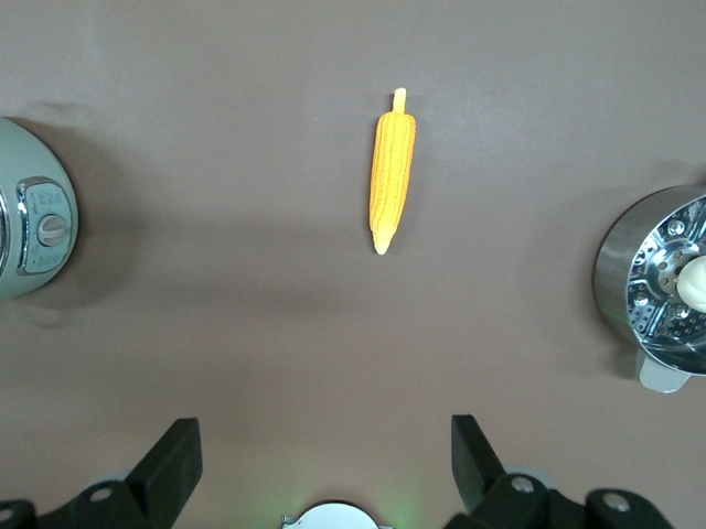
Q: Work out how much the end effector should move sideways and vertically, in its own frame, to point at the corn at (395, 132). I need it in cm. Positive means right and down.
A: [6.3, -18.0]
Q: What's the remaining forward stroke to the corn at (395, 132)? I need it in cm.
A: 38.0
